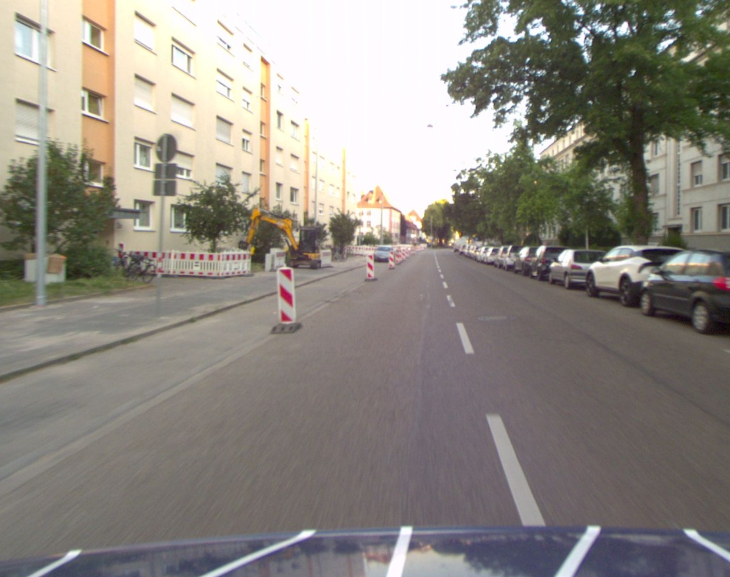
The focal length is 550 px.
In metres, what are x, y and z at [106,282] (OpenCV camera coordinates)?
(-8.05, -0.25, 18.16)

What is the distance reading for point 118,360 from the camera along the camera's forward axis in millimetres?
8672

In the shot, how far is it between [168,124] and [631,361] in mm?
25224

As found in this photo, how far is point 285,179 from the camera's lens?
44162 millimetres

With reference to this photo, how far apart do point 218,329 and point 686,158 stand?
3632 cm

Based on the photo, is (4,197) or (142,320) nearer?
(142,320)

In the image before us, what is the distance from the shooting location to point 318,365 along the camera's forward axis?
8.10 m

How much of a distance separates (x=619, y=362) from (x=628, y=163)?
19.2 m

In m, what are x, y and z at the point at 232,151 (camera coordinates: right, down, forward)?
(-8.05, -8.49, 34.36)

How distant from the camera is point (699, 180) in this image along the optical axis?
35254 mm

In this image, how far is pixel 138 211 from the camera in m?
25.6

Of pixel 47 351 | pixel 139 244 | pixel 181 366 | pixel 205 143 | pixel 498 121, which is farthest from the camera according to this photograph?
pixel 205 143

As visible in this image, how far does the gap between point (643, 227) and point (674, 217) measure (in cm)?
1752

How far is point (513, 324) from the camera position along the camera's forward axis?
11.1 metres

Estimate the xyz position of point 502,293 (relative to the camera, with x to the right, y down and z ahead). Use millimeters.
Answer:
(4515, 136, 17693)

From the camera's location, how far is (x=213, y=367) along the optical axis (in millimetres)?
8200

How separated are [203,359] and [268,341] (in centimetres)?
171

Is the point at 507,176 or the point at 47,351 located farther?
the point at 507,176

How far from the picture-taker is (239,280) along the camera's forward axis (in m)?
23.2

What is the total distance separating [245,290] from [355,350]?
10569mm

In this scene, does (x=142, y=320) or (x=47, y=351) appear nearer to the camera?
(x=47, y=351)

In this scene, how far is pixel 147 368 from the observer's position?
8.16 m

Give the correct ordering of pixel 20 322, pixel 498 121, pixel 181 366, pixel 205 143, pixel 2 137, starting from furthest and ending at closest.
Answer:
pixel 205 143, pixel 498 121, pixel 2 137, pixel 20 322, pixel 181 366
